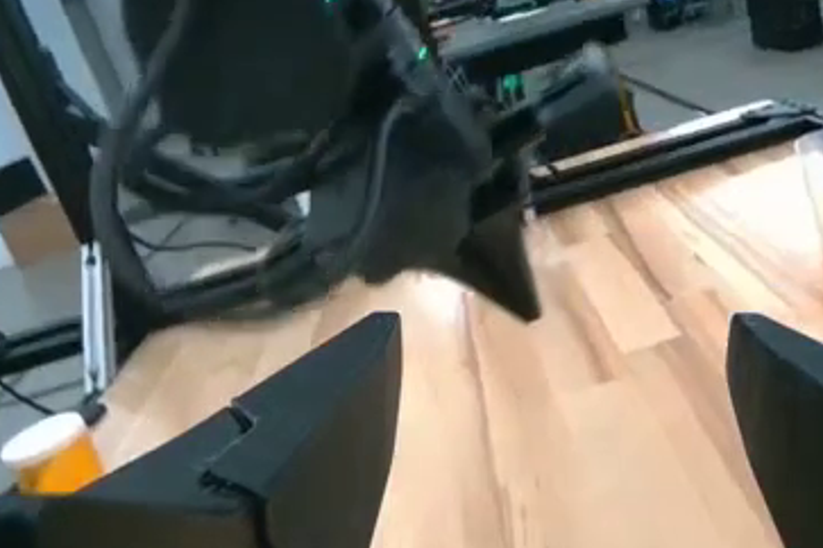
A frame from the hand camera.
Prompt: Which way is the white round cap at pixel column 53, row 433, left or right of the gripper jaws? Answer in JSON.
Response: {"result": "left"}

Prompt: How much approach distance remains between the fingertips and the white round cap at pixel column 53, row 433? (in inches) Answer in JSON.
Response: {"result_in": 10.4}

